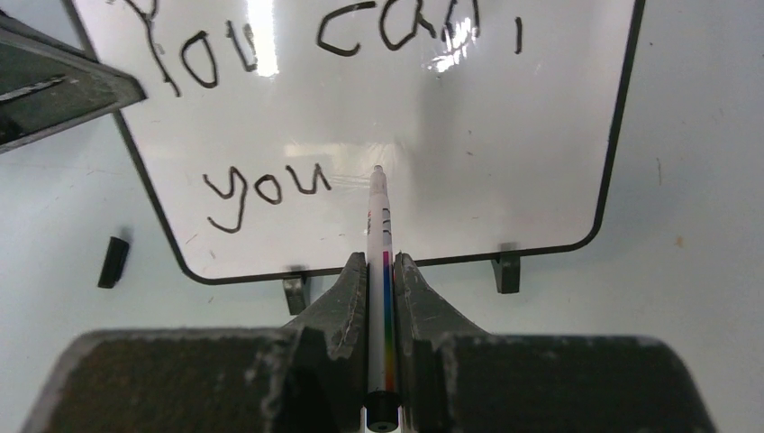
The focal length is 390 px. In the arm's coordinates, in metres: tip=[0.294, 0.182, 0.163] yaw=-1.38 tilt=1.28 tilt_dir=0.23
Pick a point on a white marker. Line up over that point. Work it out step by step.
White marker: pixel (379, 216)
Where the gripper would land: (383, 262)
Gap right in the image ≈ -0.003 m
Gap up in the image ≈ 0.021 m
Image right, in the arm's axes = (cos(yaw), sin(yaw)) = (cos(-1.38), sin(-1.38)) = (0.190, -0.982)
Image up, in the arm's axes = (-sin(yaw), cos(yaw)) = (0.982, 0.190)
Move = gap right × image right + gap up × image up = -0.003 × (0.190, -0.982) + 0.021 × (0.982, 0.190) = (0.020, 0.007) m
Target = tip + move = (0.294, 0.182) + (0.020, 0.007) = (0.314, 0.189) m
Distance to move = √(0.020² + 0.007²) = 0.021 m
Lined up before the move (within 0.02 m)? 0.021 ≥ 0.02, so no
